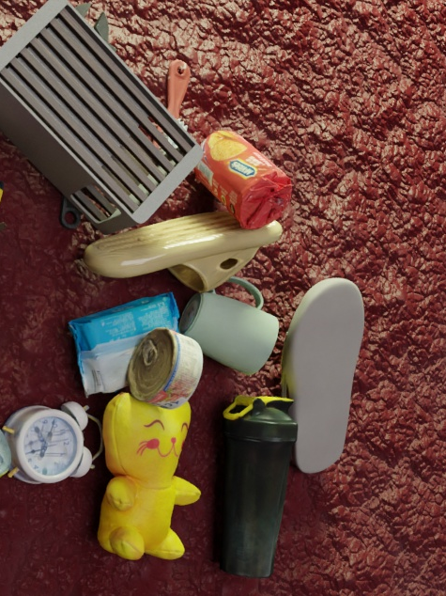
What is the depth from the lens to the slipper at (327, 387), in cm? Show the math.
Edges: (333, 278), (300, 471)
True size across the view: about 26.1 cm
Apparent size = sqrt((333 - 300)^2 + (471 - 278)^2) = 196 px
Focal length: about 860 px
Depth = focal length * true size / apparent size = 860 * 26.1 / 196 = 114.5 cm
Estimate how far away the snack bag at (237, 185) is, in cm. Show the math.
Edges: (204, 142), (279, 218)
True size across the view: about 13.1 cm
Apparent size = sqrt((279 - 204)^2 + (218 - 142)^2) = 107 px
Depth = focal length * true size / apparent size = 860 * 13.1 / 107 = 105.3 cm
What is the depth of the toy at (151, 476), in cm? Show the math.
Edges: (128, 392), (121, 558)
True size across the view: about 19.3 cm
Apparent size = sqrt((128 - 121)^2 + (558 - 392)^2) = 166 px
Depth = focal length * true size / apparent size = 860 * 19.3 / 166 = 100.0 cm
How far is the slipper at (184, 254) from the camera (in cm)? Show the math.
Edges: (84, 264), (282, 232)
True size across the view: about 24.3 cm
Apparent size = sqrt((282 - 84)^2 + (264 - 232)^2) = 201 px
Depth = focal length * true size / apparent size = 860 * 24.3 / 201 = 104.0 cm
